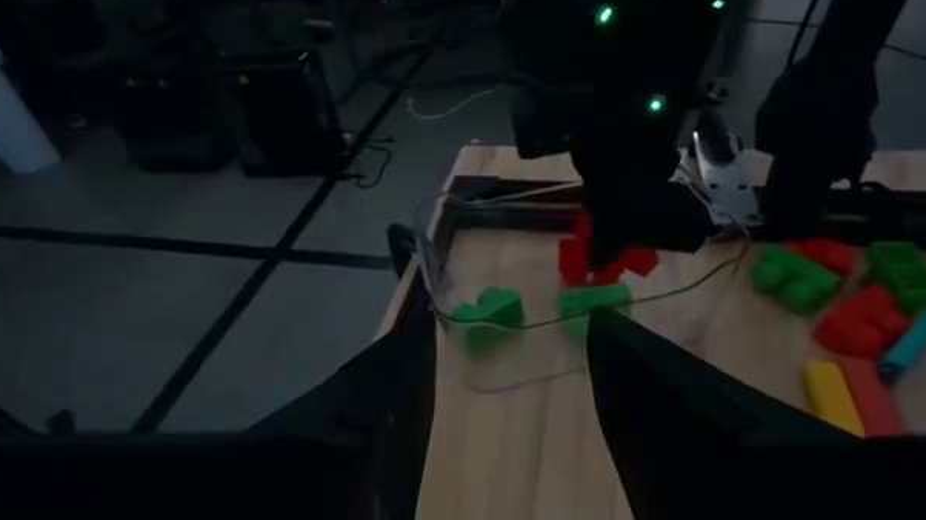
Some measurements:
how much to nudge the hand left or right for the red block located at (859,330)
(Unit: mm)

right: 301

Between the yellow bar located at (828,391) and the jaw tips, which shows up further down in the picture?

the yellow bar located at (828,391)

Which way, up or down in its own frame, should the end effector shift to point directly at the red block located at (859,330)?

down

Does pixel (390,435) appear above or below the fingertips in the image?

below

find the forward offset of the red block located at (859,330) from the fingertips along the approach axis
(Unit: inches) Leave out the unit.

10.2

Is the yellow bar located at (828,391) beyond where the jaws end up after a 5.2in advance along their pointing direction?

yes

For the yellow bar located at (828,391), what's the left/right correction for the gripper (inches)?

right: 10.2

